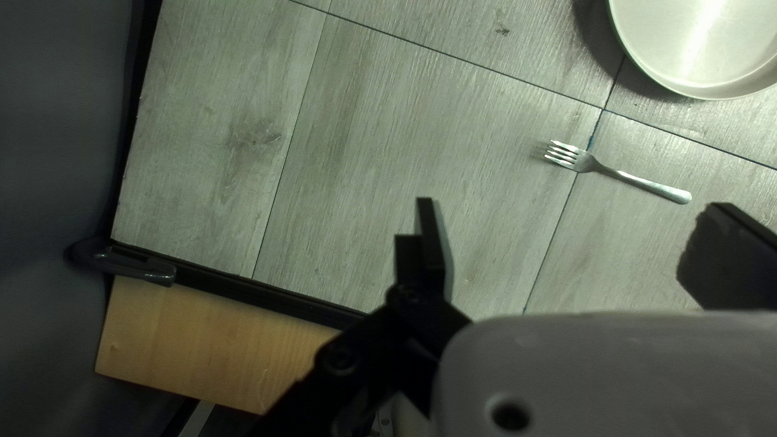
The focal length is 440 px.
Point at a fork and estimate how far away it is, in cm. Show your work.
Location: (570, 157)
Opposite edges: (548, 148), (688, 202)
Span in the image = sqrt((688 - 548)^2 + (202 - 148)^2) = 150 px
True span ≈ 17.4 cm
Distance from the camera = focal length * true span / span in the image = 440 * 17.4 / 150 = 51.0 cm
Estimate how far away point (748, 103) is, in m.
0.472
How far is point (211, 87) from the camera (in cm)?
44.6
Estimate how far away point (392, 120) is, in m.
0.459
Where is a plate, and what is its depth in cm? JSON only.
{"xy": [700, 43], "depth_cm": 45.7}
